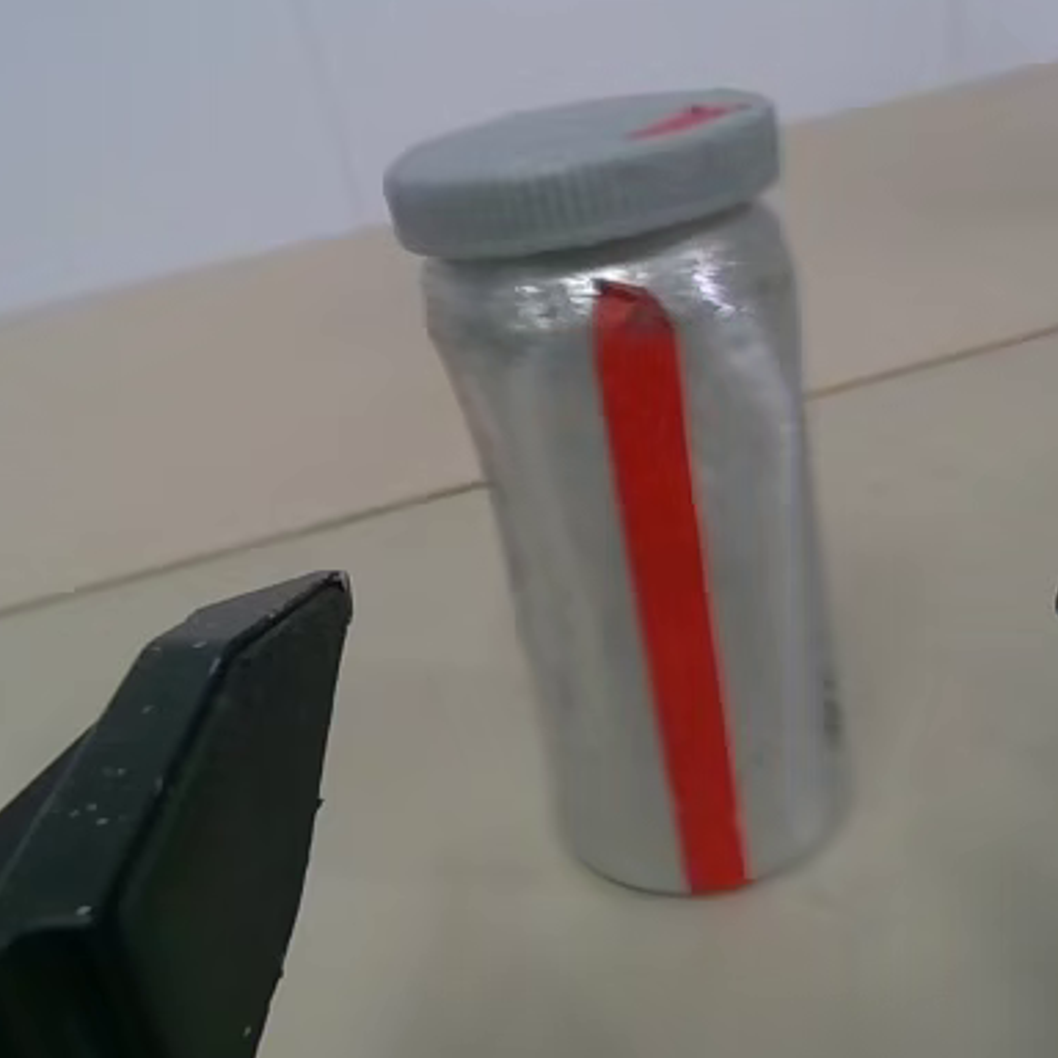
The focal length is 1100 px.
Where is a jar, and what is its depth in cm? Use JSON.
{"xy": [659, 522], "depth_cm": 15.0}
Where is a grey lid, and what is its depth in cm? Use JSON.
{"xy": [582, 163], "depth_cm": 13.2}
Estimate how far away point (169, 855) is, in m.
0.063
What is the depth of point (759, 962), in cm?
16.5
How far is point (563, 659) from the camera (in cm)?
16.6
